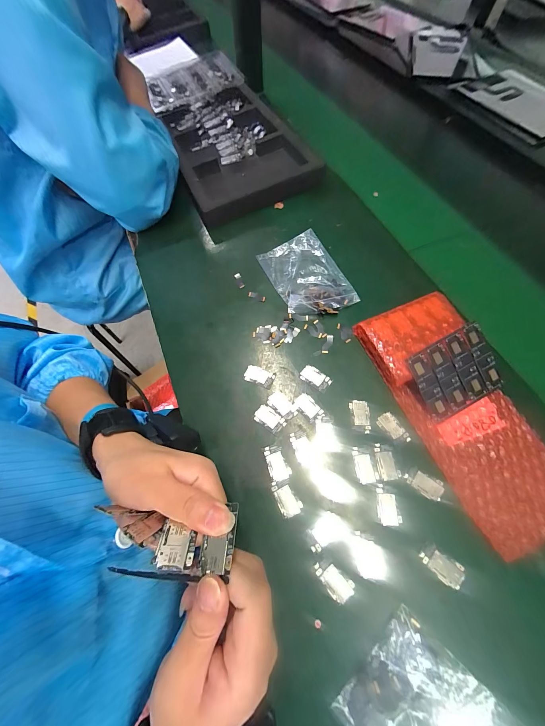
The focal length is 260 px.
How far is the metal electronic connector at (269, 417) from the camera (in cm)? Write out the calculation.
Edge pixels: (256, 410), (282, 428)
True size: about 3.7 cm
Size in pixels = sqrt((282 - 256)^2 + (428 - 410)^2) = 32 px
Distance = focal length * true size / size in pixels = 260 * 3.7 / 32 = 30.1 cm
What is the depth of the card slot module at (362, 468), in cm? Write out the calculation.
Edge pixels: (360, 448), (368, 485)
True size: about 4.1 cm
Size in pixels = sqrt((368 - 360)^2 + (485 - 448)^2) = 38 px
Distance = focal length * true size / size in pixels = 260 * 4.1 / 38 = 28.1 cm
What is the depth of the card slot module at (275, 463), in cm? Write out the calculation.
Edge pixels: (272, 446), (283, 483)
True size: about 4.3 cm
Size in pixels = sqrt((283 - 272)^2 + (483 - 446)^2) = 39 px
Distance = focal length * true size / size in pixels = 260 * 4.3 / 39 = 28.7 cm
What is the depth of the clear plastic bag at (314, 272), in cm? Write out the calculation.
Edge pixels: (289, 240), (333, 313)
True size: about 12.6 cm
Size in pixels = sqrt((333 - 289)^2 + (313 - 240)^2) = 85 px
Distance = focal length * true size / size in pixels = 260 * 12.6 / 85 = 38.5 cm
